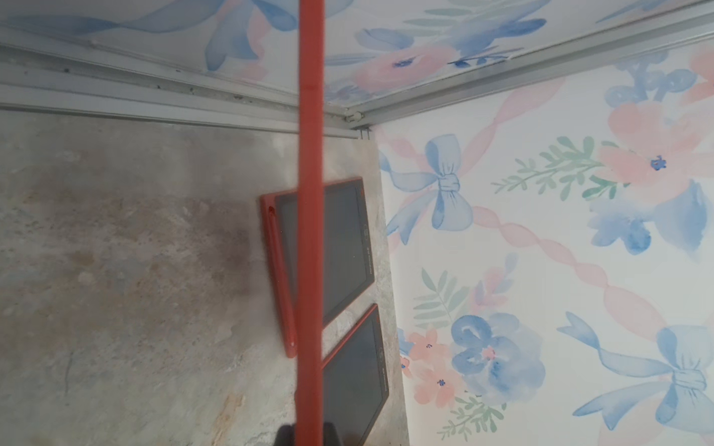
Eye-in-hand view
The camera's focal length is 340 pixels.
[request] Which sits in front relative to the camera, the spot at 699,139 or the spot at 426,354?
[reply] the spot at 699,139
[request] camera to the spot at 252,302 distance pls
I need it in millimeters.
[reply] 262 mm
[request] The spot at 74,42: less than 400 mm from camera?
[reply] yes
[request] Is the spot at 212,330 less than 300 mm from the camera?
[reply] yes
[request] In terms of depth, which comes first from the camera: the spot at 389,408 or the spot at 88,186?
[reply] the spot at 88,186
